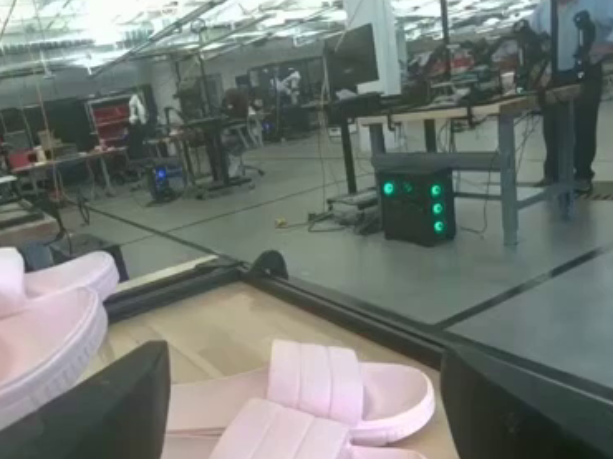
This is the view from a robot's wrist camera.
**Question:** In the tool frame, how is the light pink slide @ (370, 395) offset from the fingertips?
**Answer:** right: 7.4 cm, down: 17.2 cm, forward: 26.5 cm

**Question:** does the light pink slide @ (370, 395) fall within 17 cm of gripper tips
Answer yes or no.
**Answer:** no

